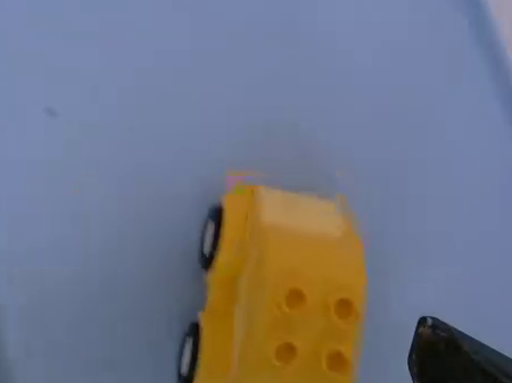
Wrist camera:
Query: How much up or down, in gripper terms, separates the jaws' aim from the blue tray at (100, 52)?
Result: Around 3.7 cm up, I think.
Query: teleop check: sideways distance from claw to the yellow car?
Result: Something like 2.5 cm right.
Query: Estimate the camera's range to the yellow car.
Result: Somewhere near 12.7 cm.
